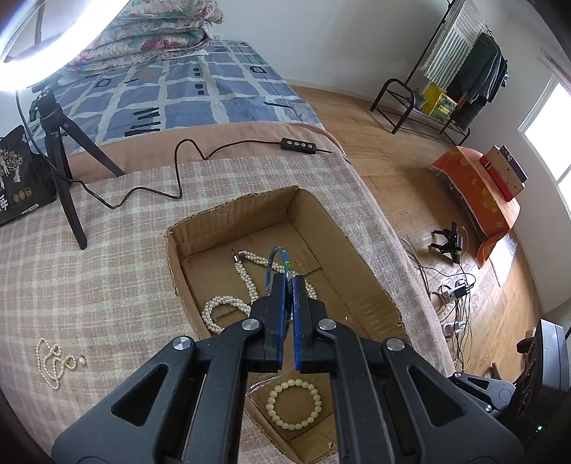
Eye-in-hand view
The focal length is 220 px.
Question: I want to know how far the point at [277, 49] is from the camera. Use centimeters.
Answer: Its depth is about 109.9 cm.

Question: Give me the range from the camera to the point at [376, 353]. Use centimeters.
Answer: Estimated at 6.3 cm.

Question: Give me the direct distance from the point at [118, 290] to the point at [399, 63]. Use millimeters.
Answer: Looks like 2230 mm.

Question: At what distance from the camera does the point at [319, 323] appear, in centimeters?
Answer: Roughly 7.7 cm from the viewpoint.

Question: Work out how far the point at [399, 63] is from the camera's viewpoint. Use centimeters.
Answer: Approximately 134.9 cm.

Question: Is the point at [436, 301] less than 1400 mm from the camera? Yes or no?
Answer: Yes

